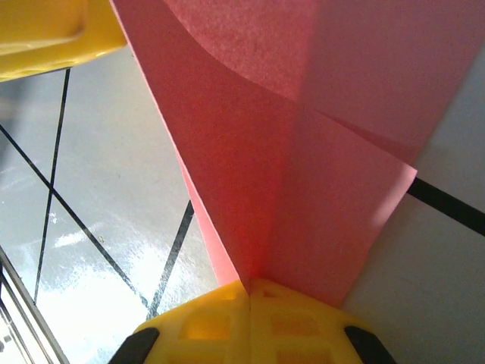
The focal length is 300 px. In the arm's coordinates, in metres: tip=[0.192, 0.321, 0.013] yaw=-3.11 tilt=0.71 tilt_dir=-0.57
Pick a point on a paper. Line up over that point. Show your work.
Paper: at (303, 152)
Spot straight below the gripper: (255, 291)
Gap right in the picture ≈ 0.018 m
Gap up in the picture ≈ 0.044 m
Picture right, in the arm's axes = (cos(yaw), sin(yaw)) = (cos(-3.11), sin(-3.11)) = (-1.000, -0.032)
Picture up, in the arm's axes = (-sin(yaw), cos(yaw)) = (0.032, -1.000)
Move = gap right · picture right + gap up · picture up = 0.018 · (-1.000, -0.032) + 0.044 · (0.032, -1.000) = (-0.017, -0.045) m
New position = tip + move = (0.192, 0.321) + (-0.017, -0.045) = (0.175, 0.276) m
Distance to move = √((-0.017)² + (-0.045)²) = 0.048 m
Lined up already (within 0.02 m)? 0.048 ≥ 0.02, so no
